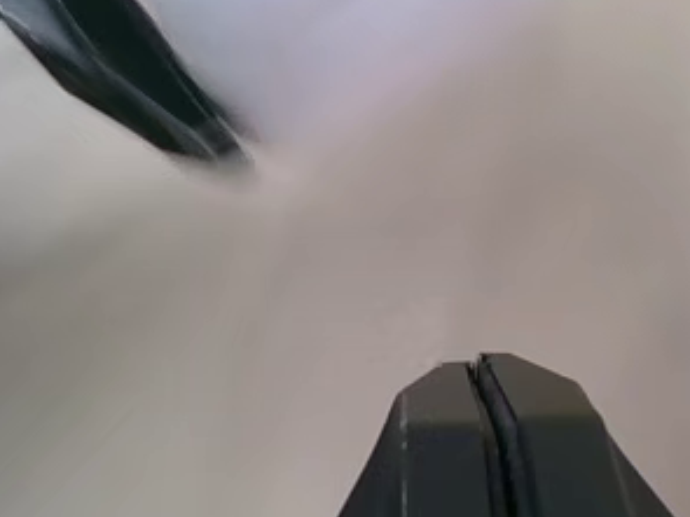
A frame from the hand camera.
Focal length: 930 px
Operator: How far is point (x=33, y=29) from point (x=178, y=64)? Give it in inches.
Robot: Around 1.0 inches.
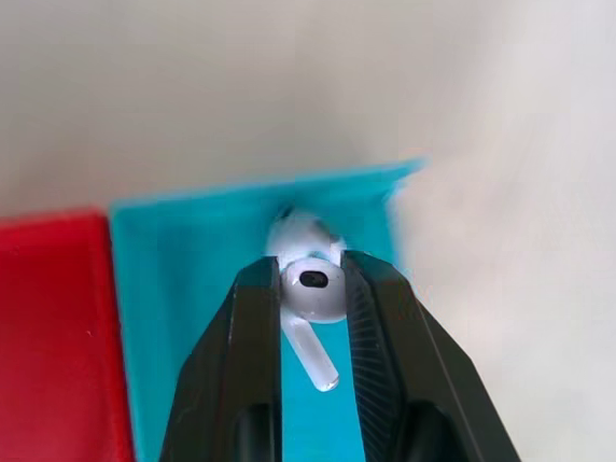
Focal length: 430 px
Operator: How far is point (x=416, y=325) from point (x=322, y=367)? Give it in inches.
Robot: Around 1.8 inches.
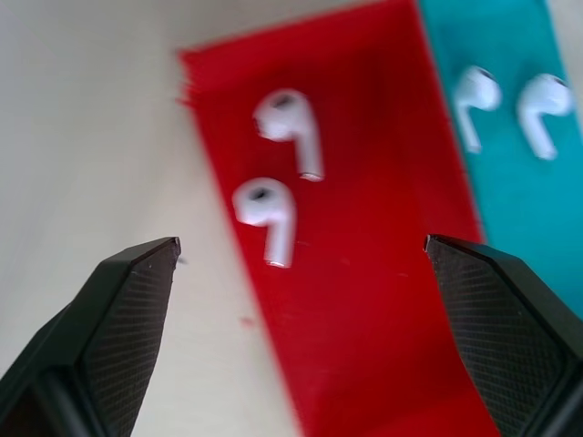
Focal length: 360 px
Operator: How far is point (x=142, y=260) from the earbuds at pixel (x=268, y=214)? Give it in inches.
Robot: Around 3.7 inches.
